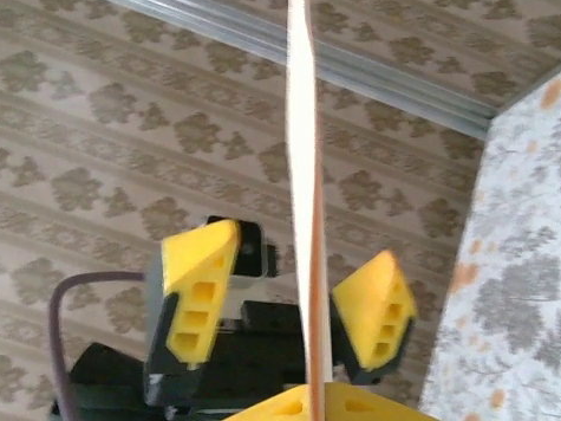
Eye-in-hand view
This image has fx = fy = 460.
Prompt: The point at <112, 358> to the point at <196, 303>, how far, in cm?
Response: 14.1

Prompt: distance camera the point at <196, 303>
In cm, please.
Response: 19.7

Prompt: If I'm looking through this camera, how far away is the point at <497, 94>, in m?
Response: 0.702

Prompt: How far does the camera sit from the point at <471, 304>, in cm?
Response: 56.0

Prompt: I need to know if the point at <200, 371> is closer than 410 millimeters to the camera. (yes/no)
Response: Yes

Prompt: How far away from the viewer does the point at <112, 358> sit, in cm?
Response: 30.3

